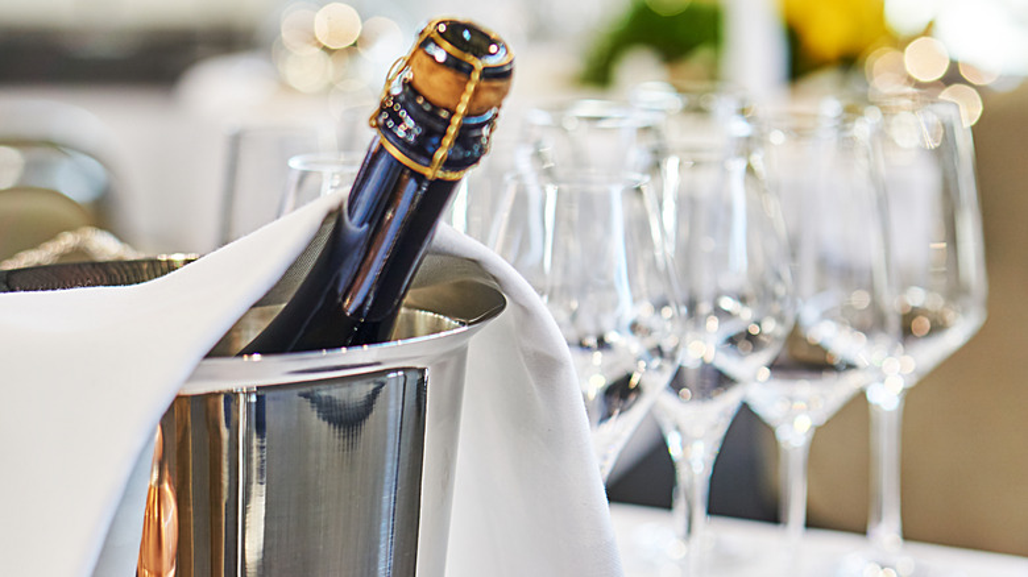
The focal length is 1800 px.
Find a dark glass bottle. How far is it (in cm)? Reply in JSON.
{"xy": [398, 191], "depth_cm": 57.7}
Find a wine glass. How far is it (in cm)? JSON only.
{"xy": [821, 285], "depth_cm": 84.6}
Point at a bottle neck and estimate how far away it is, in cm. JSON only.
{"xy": [428, 132], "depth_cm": 55.6}
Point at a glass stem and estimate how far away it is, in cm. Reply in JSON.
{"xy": [886, 474], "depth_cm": 89.0}
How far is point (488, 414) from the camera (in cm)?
63.4
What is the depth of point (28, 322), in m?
0.54
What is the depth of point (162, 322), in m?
0.54
